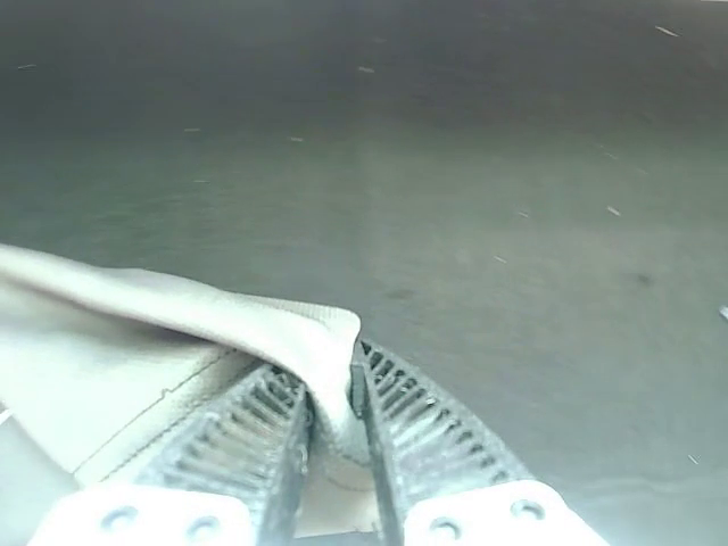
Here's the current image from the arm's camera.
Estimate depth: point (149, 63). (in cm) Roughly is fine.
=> ~31 cm
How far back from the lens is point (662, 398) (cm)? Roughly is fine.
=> ~29 cm
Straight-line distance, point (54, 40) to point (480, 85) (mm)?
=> ~259 mm
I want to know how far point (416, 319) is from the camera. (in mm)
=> ~287 mm
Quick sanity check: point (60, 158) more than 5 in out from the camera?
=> yes
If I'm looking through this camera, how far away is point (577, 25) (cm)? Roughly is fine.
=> ~34 cm
